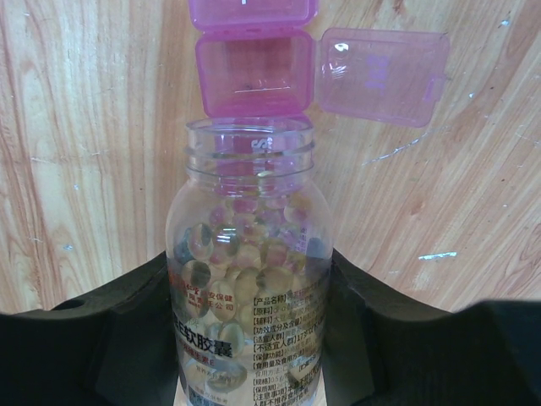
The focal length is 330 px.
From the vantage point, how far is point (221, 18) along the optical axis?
9.9 centimetres

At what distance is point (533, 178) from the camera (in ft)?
0.603

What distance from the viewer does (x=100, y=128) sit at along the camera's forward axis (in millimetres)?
135

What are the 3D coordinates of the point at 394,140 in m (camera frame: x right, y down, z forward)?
(0.061, -0.029, 0.158)

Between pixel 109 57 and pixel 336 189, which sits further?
pixel 336 189

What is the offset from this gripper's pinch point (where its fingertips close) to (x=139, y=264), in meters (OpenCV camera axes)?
(-0.064, 0.015, 0.031)

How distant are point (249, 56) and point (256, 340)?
0.100m

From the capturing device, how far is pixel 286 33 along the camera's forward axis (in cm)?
10.6

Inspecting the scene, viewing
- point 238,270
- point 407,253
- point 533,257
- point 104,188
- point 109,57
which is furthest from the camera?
point 533,257

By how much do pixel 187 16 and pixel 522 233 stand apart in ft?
0.754

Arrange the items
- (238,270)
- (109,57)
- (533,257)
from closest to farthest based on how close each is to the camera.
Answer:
(238,270)
(109,57)
(533,257)

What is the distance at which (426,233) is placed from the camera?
0.196 metres

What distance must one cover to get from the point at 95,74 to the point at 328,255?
108 mm

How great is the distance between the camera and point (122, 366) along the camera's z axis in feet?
0.236

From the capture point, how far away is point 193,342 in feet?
0.298

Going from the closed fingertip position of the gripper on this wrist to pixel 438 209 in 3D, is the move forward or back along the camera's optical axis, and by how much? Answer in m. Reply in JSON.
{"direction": "forward", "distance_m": 0.038}

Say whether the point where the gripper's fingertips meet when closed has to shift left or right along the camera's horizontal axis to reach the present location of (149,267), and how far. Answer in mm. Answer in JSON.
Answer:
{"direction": "left", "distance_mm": 31}

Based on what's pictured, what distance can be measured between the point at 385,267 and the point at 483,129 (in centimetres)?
9.7

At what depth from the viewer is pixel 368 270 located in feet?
0.684

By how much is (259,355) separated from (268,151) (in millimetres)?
54

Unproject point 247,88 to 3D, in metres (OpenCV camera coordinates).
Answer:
(-0.008, -0.045, 0.132)

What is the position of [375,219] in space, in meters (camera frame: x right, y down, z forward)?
(0.060, 0.010, 0.185)

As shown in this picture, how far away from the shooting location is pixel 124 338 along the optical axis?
7.3 cm

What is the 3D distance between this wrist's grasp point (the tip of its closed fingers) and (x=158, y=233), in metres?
0.054

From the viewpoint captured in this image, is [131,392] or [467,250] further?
[467,250]

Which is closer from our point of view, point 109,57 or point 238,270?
point 238,270

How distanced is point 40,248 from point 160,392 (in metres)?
0.112
